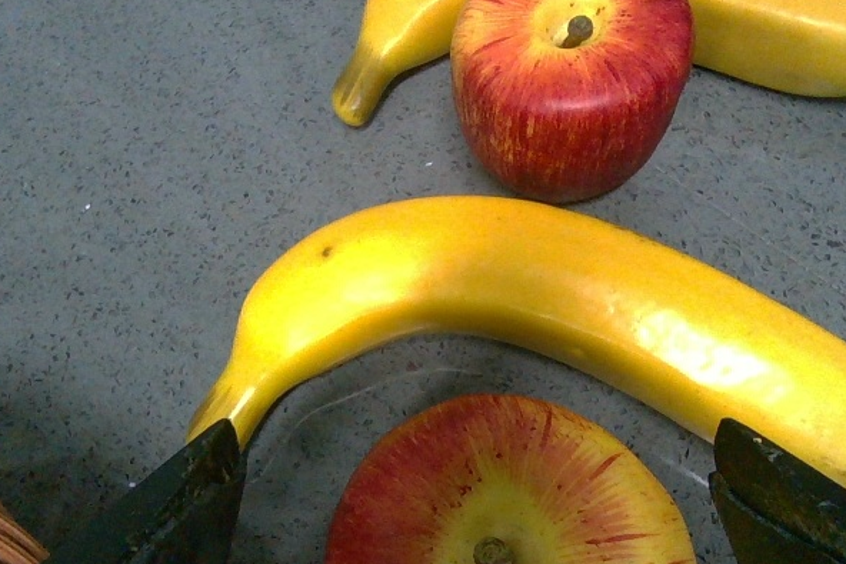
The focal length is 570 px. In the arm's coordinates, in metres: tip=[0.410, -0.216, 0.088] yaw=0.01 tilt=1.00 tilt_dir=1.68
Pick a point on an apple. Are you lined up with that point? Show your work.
Apple: pixel (498, 520)
Spot straight below the gripper: (467, 440)
Offset right in the picture ≈ 0.006 m
Offset up in the picture ≈ -0.014 m
Picture right, in the arm's axes = (cos(yaw), sin(yaw)) = (cos(0.01), sin(0.01)) = (1.000, 0.010)
Picture up, in the arm's axes = (-sin(yaw), cos(yaw)) = (-0.010, 1.000)
Move = offset right × picture right + offset up × picture up = 0.006 × (1.000, 0.010) + (-0.014) × (-0.010, 1.000) = (0.006, -0.014) m
New position = tip + move = (0.410, -0.216) + (0.006, -0.014) = (0.416, -0.230) m
Distance to move = √(0.006² + (-0.014)²) = 0.015 m
Lined up (within 0.02 m)? 0.015 < 0.02, so yes
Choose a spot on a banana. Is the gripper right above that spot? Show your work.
Banana: pixel (555, 282)
Spot straight below the gripper: (467, 440)
Offset right in the picture ≈ 0.023 m
Offset up in the picture ≈ 0.046 m
Picture right, in the arm's axes = (cos(yaw), sin(yaw)) = (cos(0.01), sin(0.01)) = (1.000, 0.010)
Picture up, in the arm's axes = (-sin(yaw), cos(yaw)) = (-0.010, 1.000)
Move = offset right × picture right + offset up × picture up = 0.023 × (1.000, 0.010) + 0.046 × (-0.010, 1.000) = (0.023, 0.046) m
New position = tip + move = (0.410, -0.216) + (0.023, 0.046) = (0.433, -0.170) m
Distance to move = √(0.023² + 0.046²) = 0.051 m
Lined up (within 0.02 m)? 0.051 ≥ 0.02, so no
